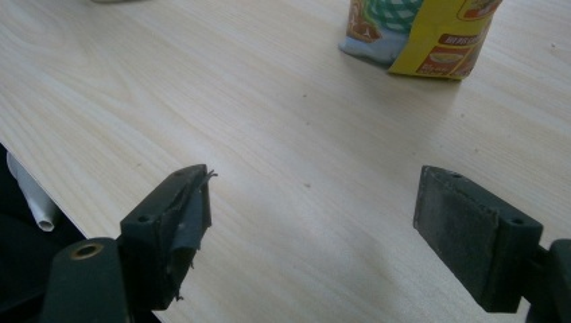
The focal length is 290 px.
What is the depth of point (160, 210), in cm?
6.8
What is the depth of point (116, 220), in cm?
13.9
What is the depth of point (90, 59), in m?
0.189
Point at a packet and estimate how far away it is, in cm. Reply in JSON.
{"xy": [419, 37], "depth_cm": 13.5}
